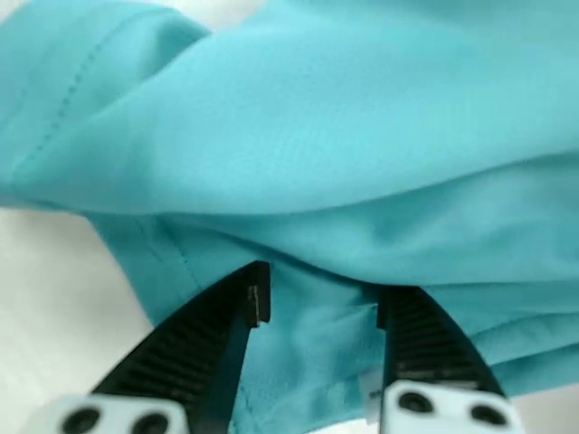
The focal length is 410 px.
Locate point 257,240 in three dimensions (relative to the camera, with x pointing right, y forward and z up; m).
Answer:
(-0.009, 0.118, -0.007)

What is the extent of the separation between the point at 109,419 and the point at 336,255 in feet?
0.220

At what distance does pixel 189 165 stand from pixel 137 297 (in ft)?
0.217

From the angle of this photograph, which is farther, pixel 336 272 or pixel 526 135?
pixel 336 272

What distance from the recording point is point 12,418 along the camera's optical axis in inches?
5.91

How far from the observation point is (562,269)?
0.118m

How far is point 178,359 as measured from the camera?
0.287ft

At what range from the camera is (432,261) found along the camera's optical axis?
4.54 inches

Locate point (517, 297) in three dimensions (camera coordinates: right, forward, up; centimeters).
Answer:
(7.0, 12.6, -2.5)

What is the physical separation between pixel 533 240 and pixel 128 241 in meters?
0.120

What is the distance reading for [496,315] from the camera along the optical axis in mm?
131

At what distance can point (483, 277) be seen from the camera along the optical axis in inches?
4.66

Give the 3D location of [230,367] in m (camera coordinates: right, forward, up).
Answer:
(-0.014, 0.096, -0.035)

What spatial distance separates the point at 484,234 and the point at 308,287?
0.178 feet

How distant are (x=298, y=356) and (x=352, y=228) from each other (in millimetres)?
49

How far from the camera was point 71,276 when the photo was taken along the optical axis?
0.130 m

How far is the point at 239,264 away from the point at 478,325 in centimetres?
7.9

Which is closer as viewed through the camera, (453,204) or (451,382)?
(451,382)

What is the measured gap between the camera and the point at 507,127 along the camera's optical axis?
9.1cm

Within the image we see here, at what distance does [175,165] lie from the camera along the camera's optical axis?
86mm

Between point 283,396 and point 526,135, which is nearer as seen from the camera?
point 526,135
